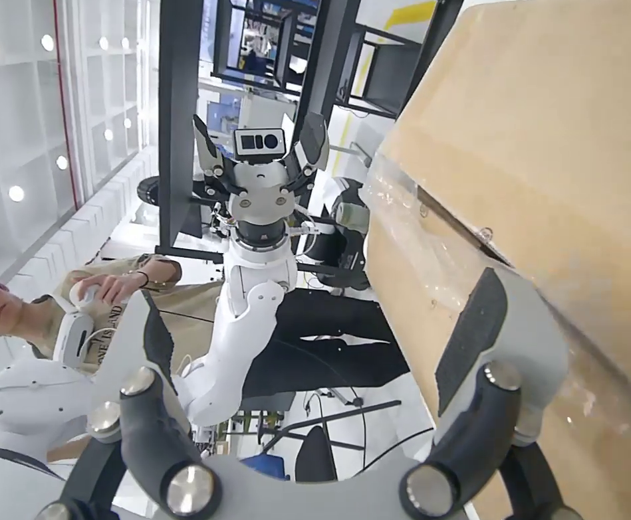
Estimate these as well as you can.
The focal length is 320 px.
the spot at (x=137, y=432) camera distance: 66 millimeters
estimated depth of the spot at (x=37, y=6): 3581 millimeters
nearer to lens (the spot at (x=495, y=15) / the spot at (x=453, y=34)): The spot at (x=495, y=15)
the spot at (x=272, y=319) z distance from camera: 484 millimeters
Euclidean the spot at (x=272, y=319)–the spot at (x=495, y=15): 426 millimeters
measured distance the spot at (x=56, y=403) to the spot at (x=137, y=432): 506 millimeters
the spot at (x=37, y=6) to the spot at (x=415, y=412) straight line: 5766 millimeters
